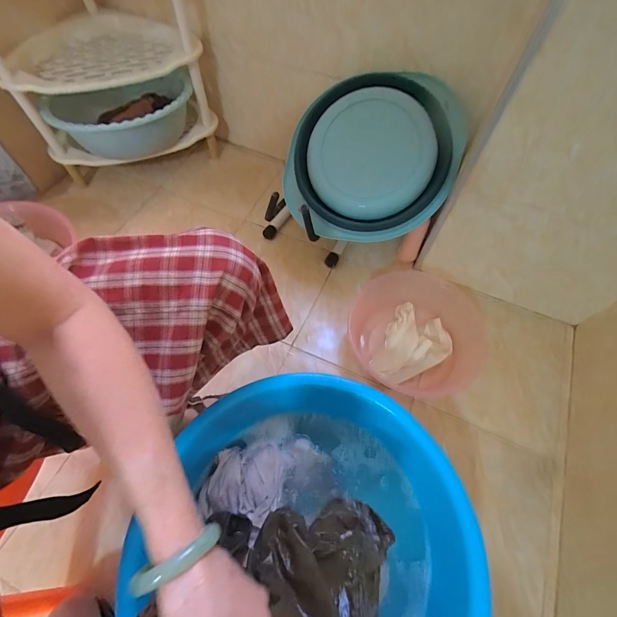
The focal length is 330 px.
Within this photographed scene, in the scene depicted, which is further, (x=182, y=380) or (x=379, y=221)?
(x=379, y=221)

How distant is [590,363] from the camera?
2.285ft

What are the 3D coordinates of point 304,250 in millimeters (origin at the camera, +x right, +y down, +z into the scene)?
(-12, -161, 925)

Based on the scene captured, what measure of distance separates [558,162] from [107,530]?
103.2cm

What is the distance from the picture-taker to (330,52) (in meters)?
0.756

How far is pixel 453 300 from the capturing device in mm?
786

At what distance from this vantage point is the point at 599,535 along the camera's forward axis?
0.548 metres

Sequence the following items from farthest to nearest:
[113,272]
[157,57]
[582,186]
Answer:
1. [157,57]
2. [582,186]
3. [113,272]

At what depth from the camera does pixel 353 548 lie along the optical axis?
388mm

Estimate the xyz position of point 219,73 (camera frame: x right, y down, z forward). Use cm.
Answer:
(-25.8, -68.3, 97.2)

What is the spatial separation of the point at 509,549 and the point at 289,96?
45.65 inches

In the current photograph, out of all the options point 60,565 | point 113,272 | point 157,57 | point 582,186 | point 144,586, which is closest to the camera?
point 144,586

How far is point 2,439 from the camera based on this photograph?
1.234ft

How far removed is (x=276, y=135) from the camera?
43.12 inches

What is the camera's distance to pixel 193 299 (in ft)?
1.222

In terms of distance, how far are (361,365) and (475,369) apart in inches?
10.30

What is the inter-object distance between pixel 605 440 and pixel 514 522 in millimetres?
222

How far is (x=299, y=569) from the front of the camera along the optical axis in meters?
0.371

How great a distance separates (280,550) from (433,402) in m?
0.459

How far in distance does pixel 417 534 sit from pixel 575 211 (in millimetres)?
636

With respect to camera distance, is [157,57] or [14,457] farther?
[157,57]

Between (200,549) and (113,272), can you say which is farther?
(113,272)

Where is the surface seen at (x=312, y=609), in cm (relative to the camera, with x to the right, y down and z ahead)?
(0.4, 31.5, 35.0)
